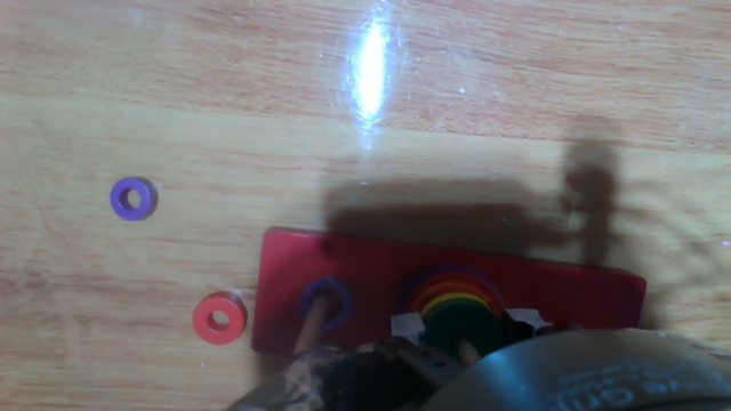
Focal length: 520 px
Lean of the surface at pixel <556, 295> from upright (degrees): 88
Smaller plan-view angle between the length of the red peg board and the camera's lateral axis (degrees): 0
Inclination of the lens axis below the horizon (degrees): 82
